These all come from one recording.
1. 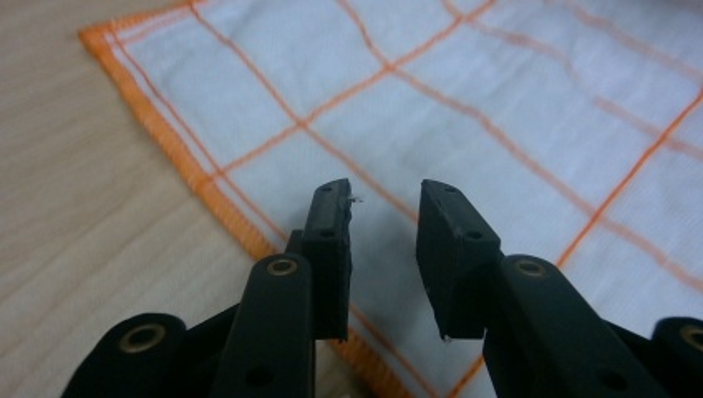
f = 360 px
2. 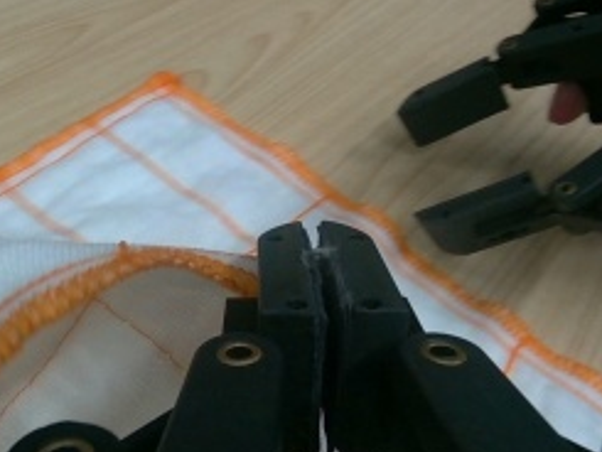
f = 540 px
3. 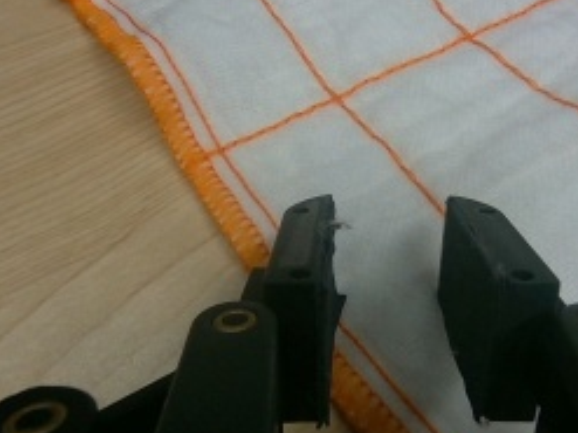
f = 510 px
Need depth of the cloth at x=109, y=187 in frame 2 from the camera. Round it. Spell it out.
Twenty centimetres
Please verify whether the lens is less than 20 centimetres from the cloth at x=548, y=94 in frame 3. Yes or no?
Yes
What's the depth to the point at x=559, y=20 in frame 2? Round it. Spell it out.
Twenty-two centimetres
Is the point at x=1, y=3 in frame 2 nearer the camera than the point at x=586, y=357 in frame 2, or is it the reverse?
The point at x=586, y=357 in frame 2
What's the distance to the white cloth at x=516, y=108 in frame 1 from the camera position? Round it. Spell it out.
Fourteen centimetres
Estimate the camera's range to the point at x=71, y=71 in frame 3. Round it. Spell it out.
Fifteen centimetres
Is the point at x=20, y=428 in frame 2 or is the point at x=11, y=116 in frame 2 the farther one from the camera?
The point at x=11, y=116 in frame 2
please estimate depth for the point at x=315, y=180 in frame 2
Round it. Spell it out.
Twenty-three centimetres
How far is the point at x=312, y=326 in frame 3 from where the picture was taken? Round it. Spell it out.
Seven centimetres
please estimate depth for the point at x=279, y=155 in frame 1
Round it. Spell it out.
Thirteen centimetres
